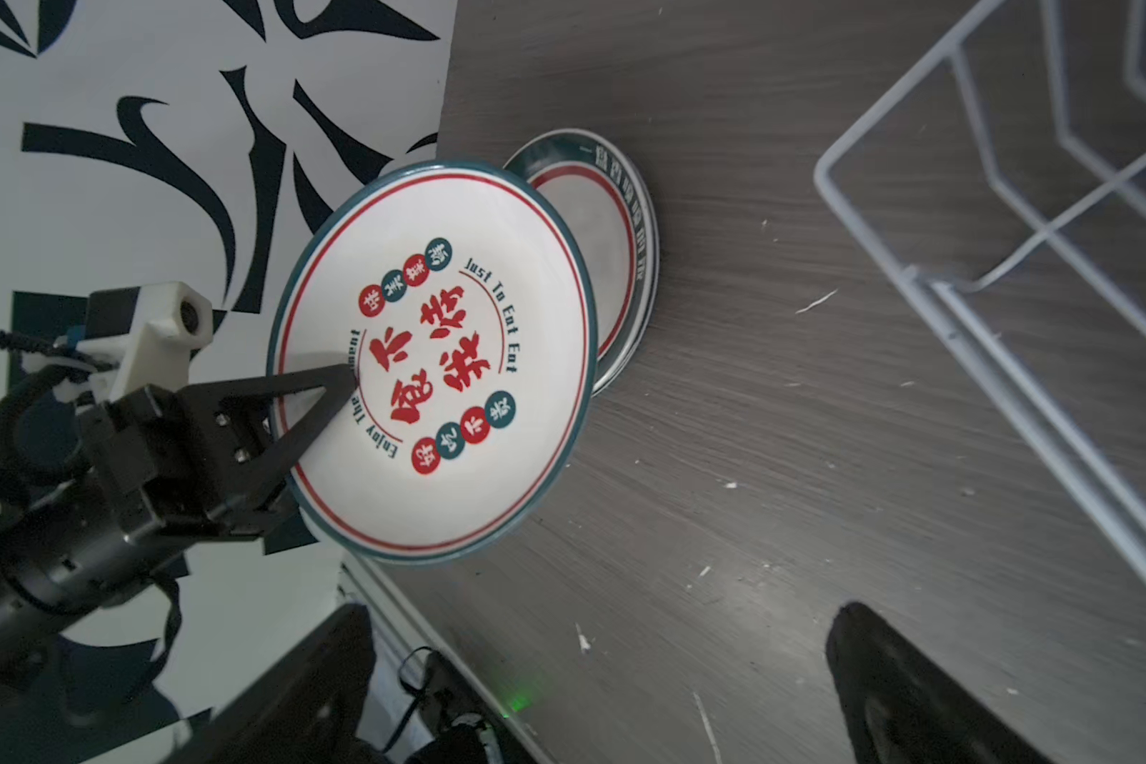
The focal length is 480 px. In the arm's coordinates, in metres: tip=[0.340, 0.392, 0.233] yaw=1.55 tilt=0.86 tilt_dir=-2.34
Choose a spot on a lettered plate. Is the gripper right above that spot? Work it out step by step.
Lettered plate: pixel (437, 291)
Going straight down, the gripper lands at: (872, 482)
Gap right in the image ≈ -0.187 m
Gap up in the image ≈ 0.096 m
Image right, in the arm's axes = (cos(yaw), sin(yaw)) = (cos(1.55), sin(1.55)) = (0.021, 1.000)
Image up, in the arm's axes = (-sin(yaw), cos(yaw)) = (-1.000, 0.021)
Move = gap right × image right + gap up × image up = -0.187 × (0.021, 1.000) + 0.096 × (-1.000, 0.021) = (-0.100, -0.185) m
Target = tip + move = (0.340, 0.392) + (-0.100, -0.185) = (0.240, 0.207) m
Length of the move = √((-0.100)² + (-0.185)²) = 0.210 m
Lined up (within 0.02 m)? 0.210 ≥ 0.02, so no
